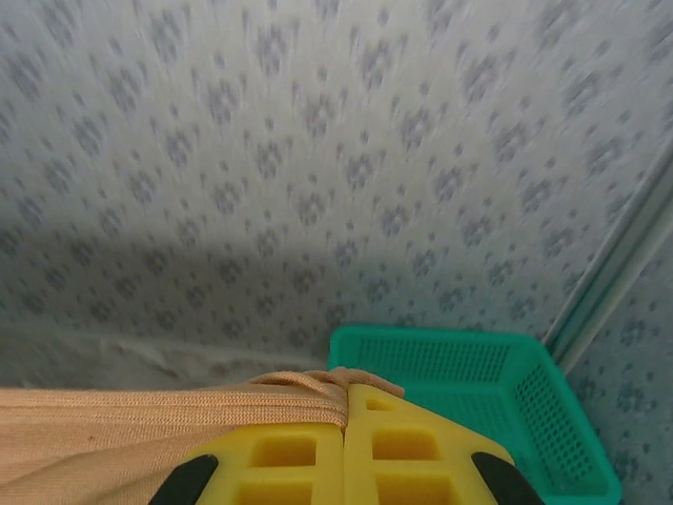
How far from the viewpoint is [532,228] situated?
55.9cm

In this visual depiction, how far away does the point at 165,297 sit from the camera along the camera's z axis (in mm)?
676

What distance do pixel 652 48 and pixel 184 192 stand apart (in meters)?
0.567

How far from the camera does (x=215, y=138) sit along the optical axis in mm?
509

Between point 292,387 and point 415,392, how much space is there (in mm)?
648

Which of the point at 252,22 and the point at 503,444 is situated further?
the point at 503,444

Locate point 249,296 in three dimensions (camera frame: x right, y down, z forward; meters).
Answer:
(-0.142, 0.070, 0.663)

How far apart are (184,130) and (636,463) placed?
69.9 centimetres

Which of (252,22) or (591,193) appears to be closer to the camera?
(252,22)

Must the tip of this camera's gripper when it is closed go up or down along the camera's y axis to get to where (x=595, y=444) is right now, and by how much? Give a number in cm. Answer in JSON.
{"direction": "down", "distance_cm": 21.5}

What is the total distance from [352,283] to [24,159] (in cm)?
48.2

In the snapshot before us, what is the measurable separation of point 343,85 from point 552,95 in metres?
0.235

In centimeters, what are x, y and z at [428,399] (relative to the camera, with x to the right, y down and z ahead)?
(15.0, 24.3, 67.9)

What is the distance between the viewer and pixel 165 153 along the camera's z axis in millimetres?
525

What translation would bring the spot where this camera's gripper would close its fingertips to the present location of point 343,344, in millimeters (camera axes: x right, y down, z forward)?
(7, 106, 541)

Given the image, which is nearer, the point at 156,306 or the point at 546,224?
the point at 546,224

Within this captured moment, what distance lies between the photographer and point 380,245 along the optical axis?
0.590 metres

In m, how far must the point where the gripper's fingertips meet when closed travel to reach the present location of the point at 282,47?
0.440

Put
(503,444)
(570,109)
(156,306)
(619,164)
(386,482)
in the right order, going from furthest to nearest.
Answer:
1. (156,306)
2. (503,444)
3. (619,164)
4. (570,109)
5. (386,482)

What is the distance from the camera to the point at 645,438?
50.0 centimetres

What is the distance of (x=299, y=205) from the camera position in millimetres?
560

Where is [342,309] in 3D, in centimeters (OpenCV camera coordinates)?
(0.7, 9.2, 66.9)

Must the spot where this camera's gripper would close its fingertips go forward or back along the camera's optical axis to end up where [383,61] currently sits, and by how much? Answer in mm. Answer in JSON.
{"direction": "forward", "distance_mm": 353}

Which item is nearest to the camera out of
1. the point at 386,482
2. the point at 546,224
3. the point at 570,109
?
the point at 386,482

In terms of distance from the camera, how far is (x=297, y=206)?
0.561 m

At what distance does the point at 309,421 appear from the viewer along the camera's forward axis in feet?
0.244

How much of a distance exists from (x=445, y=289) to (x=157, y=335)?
505mm
